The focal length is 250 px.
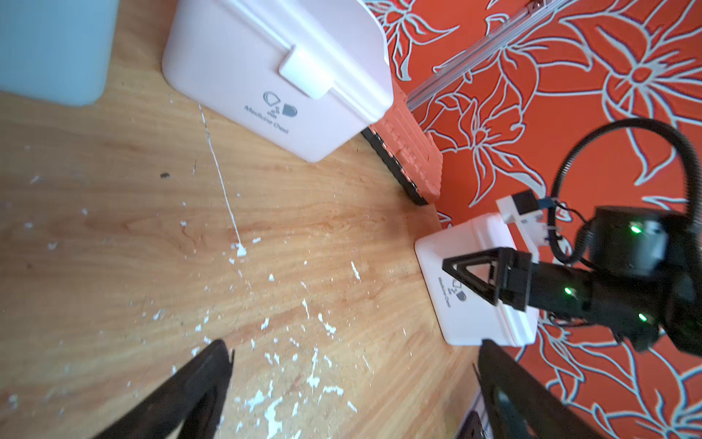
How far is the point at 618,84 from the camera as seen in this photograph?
494 millimetres

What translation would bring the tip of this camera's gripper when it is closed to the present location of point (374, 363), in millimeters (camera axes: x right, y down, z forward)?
(27, 150, 252)

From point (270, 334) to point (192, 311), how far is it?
0.256 ft

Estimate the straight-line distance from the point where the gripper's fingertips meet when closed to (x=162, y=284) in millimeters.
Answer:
198

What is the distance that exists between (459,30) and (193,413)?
75.8 centimetres

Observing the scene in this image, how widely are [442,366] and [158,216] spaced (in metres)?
0.504

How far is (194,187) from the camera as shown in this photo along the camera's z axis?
249 millimetres

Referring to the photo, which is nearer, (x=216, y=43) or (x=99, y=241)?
(x=99, y=241)

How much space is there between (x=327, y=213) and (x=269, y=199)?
0.094 metres

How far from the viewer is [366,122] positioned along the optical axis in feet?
0.985

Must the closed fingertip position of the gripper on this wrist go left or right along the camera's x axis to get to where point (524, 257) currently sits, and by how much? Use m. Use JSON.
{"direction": "right", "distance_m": 0.212}

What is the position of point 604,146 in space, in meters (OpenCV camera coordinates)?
(0.518, -0.127, 0.509)

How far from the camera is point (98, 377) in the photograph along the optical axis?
0.167 metres

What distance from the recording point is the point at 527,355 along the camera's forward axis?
23.97 inches

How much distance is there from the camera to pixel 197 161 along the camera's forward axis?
0.850ft

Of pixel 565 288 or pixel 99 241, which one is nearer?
pixel 99 241

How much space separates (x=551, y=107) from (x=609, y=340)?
48.7 cm

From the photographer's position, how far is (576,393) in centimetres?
54.9

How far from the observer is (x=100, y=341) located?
0.568 ft

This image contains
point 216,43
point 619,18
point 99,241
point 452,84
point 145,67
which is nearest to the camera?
point 99,241

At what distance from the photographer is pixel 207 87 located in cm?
25.9

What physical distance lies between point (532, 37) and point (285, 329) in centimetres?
78.4

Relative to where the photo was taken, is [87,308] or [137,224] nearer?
[87,308]

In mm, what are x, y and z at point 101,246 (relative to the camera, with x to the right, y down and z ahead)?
(-194, 24, 188)

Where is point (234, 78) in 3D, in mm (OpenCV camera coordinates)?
(-122, -127, 249)

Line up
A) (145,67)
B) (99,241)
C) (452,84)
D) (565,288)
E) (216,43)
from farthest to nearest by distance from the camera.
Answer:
1. (452,84)
2. (565,288)
3. (145,67)
4. (216,43)
5. (99,241)

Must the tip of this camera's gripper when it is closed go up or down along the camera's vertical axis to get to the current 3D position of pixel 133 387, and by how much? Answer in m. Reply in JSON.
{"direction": "down", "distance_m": 0.068}
